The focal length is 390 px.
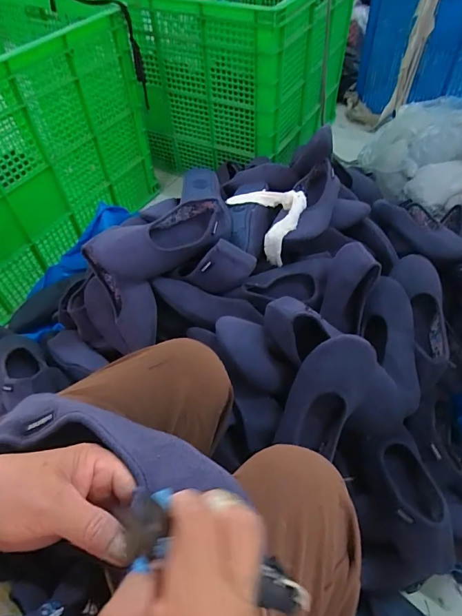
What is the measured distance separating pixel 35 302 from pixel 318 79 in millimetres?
1142

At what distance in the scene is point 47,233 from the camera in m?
1.058

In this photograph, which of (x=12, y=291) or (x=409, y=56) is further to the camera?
(x=409, y=56)

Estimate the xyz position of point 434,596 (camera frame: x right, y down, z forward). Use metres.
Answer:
(0.338, 0.481, 0.655)

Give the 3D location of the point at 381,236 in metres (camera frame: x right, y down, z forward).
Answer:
(0.343, -0.162, 0.895)

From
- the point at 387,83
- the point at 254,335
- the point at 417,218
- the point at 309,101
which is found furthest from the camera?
the point at 387,83

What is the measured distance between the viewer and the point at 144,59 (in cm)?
123.2

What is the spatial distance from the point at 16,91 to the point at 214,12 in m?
0.498

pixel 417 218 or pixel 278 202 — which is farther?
pixel 417 218

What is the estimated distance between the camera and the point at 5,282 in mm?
1012

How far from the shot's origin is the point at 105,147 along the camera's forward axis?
113.4cm

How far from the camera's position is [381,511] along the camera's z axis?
585 mm

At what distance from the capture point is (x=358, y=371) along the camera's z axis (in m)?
0.522

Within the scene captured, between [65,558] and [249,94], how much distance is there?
1.170m

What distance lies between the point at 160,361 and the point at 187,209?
39.0 cm

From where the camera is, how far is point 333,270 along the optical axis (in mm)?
688

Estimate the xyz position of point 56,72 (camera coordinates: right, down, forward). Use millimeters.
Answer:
(-399, -538, 898)

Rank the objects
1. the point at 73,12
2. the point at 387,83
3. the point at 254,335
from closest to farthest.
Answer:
the point at 254,335 → the point at 73,12 → the point at 387,83

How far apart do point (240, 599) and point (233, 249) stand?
0.547 m

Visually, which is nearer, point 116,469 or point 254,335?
point 116,469

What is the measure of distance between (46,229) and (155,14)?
2.159 feet

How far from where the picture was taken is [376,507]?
591 millimetres

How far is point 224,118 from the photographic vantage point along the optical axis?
1.226 metres
